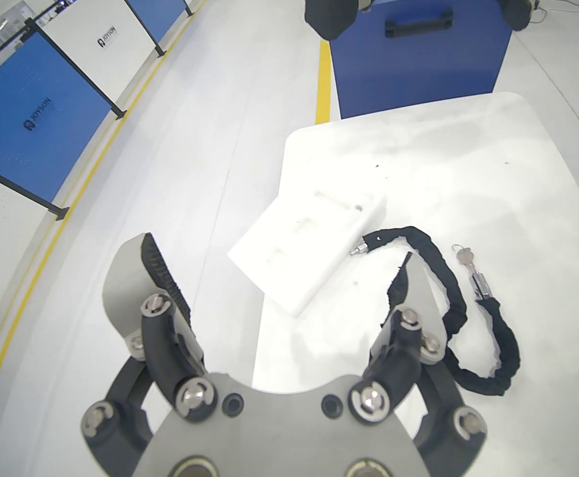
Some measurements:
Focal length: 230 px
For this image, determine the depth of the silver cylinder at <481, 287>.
About 0.367 meters.
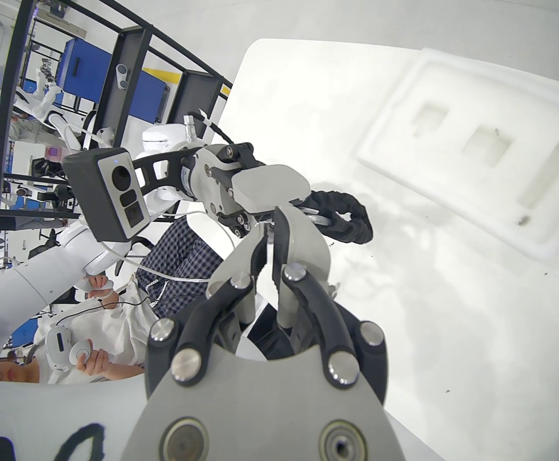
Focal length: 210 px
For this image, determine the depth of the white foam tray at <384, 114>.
About 0.348 meters.
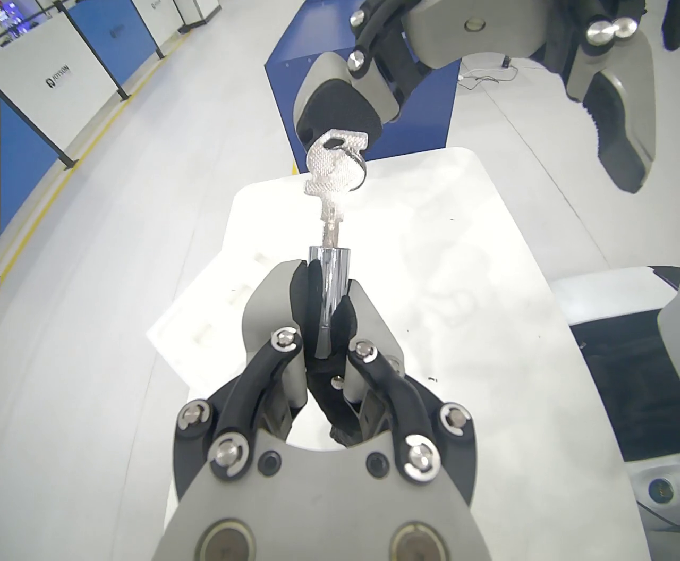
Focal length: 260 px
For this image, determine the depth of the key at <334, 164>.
About 0.116 meters.
